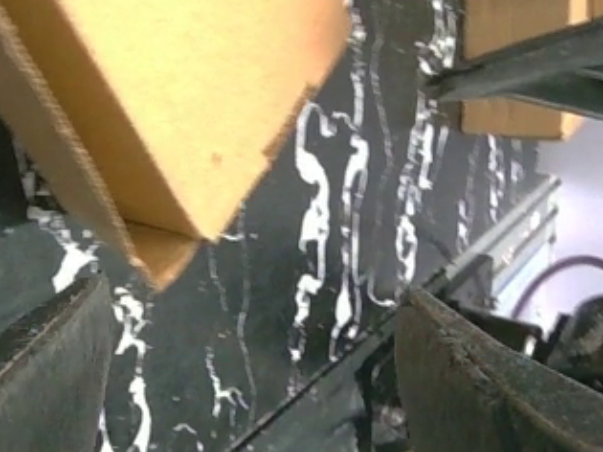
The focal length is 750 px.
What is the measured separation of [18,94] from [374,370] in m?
0.29

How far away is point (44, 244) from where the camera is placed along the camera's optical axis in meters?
0.21

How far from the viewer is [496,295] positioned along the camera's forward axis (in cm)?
61.4

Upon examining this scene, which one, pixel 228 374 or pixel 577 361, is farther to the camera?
pixel 577 361

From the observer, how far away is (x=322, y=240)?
352mm

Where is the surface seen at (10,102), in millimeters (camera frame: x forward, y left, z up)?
(171, 68, 29)

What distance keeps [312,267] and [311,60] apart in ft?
0.48

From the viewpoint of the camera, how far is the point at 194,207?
18.4 centimetres

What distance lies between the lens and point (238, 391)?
31.1cm

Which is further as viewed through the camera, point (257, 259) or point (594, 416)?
point (257, 259)

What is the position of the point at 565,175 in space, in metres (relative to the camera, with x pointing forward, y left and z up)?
(0.716, -0.247, 0.048)

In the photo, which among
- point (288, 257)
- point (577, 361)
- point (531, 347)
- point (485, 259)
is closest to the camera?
point (288, 257)

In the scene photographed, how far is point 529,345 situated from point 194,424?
24.2cm

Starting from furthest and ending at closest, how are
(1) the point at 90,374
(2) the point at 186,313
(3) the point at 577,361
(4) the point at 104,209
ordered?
(3) the point at 577,361, (2) the point at 186,313, (4) the point at 104,209, (1) the point at 90,374

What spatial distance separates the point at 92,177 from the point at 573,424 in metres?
0.12

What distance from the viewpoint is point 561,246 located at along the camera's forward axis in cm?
74.3

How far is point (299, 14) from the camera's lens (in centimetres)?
20.8

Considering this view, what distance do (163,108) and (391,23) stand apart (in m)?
0.24

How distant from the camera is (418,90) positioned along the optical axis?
418mm

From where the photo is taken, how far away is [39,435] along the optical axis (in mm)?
100

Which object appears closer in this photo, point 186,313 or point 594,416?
point 594,416

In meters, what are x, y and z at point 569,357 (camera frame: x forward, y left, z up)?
(0.422, -0.147, -0.072)

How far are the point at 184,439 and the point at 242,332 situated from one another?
0.158ft
